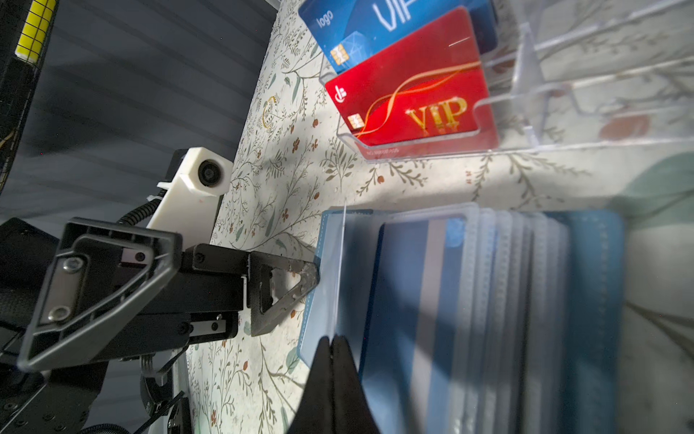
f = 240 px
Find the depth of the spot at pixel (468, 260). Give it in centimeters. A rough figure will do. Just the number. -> 8
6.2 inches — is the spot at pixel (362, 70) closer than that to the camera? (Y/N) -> Y.
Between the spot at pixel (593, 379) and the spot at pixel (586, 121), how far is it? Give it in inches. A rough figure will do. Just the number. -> 3
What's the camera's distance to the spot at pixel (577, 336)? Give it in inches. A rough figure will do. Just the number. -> 3
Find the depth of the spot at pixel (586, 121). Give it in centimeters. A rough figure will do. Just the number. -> 9
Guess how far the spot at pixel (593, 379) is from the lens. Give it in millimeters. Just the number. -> 65
